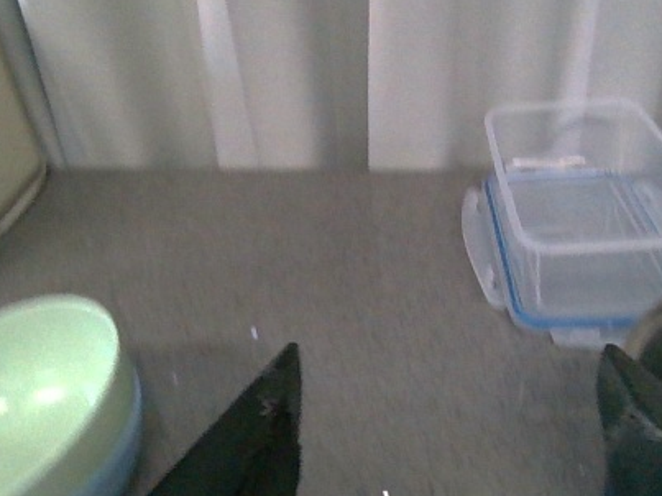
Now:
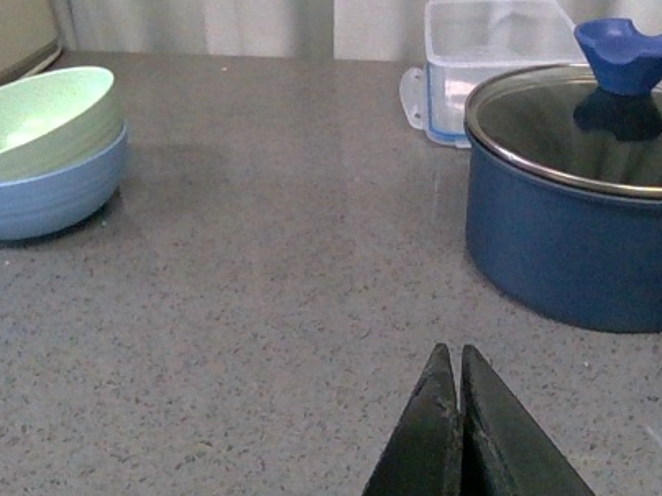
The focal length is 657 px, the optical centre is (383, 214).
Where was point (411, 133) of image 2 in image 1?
[489, 311]
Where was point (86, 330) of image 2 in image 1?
out of view
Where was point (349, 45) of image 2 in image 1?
[386, 150]
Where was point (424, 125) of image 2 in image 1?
[505, 301]
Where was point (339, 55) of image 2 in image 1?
[375, 163]
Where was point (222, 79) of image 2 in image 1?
[241, 210]
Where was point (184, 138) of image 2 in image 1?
[207, 328]
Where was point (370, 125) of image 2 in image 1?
[434, 293]
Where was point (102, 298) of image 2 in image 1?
out of view
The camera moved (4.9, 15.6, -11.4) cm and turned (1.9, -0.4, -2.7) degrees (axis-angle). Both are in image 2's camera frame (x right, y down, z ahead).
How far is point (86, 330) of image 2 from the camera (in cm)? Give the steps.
In image 1: out of view, so can't triangulate
Depth ≈ 35.2 cm
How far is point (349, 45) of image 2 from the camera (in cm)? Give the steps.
In image 1: (386, 150)
Lens distortion: small
With the camera's turn undone = (386, 150) rotated by (-1.9, 0.4, 2.7) degrees = (393, 172)
Disparity in y = 172 - 45 = 127 px
Pixels from centre = 172 - 214 = -42 px
Depth = (focal length × move down - pixels from centre × move ahead) / disparity = (657 × 15.6 - (-42) × (-11.4)) / 127 = (10249.2 - 478.8) / 127 = 9770.4 / 127 = 76.9 cm
